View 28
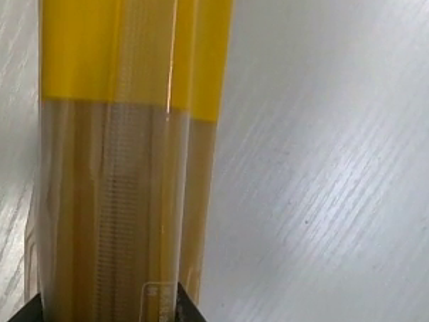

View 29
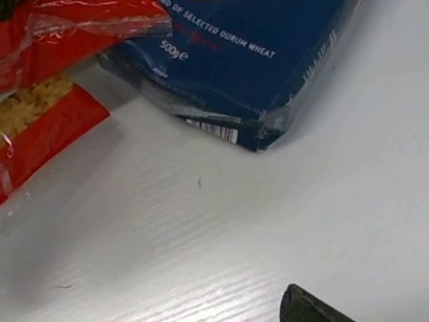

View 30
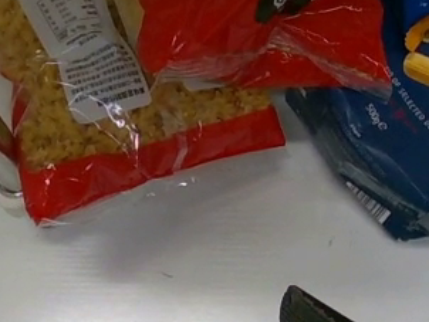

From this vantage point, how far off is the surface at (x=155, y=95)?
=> Roughly 12.7 inches from the viewpoint.
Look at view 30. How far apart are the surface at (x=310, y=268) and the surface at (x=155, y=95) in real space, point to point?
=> I get 6.4 inches.
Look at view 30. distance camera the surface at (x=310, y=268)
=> About 15.3 inches from the camera.
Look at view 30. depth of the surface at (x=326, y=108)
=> About 14.9 inches.
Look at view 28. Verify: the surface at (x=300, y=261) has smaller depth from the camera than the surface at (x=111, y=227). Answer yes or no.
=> no
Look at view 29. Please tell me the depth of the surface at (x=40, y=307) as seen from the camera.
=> Close to 14.2 inches.
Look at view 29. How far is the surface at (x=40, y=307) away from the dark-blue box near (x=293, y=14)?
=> approx 9.6 inches
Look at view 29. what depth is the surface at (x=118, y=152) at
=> The surface at (x=118, y=152) sits about 15.4 inches away.
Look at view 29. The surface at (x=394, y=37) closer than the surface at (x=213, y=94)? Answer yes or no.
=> no
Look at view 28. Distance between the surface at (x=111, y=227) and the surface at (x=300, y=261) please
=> 3.4 inches
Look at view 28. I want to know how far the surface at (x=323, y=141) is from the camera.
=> 7.2 inches, roughly.
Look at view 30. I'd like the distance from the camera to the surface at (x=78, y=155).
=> Approximately 12.0 inches.
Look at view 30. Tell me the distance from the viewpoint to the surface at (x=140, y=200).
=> 16.1 inches or so.
